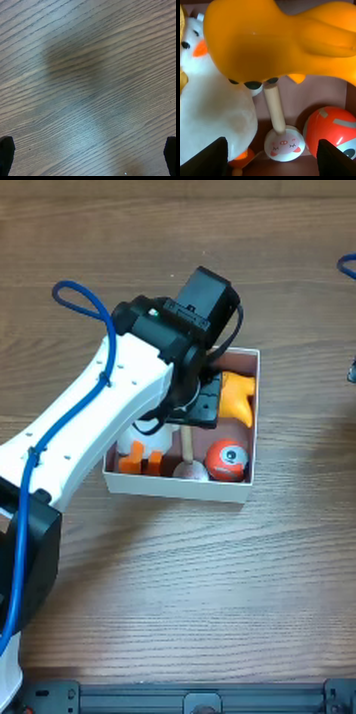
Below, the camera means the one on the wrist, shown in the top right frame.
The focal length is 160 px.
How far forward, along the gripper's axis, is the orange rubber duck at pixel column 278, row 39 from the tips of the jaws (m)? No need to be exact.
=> 0.03 metres
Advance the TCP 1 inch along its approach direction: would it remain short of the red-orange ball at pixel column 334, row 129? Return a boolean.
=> True
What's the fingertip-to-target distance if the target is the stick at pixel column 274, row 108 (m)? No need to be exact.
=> 0.08 metres
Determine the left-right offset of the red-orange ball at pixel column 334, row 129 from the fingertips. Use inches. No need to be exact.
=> 2 inches right
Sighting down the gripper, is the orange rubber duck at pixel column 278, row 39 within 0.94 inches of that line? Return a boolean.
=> False
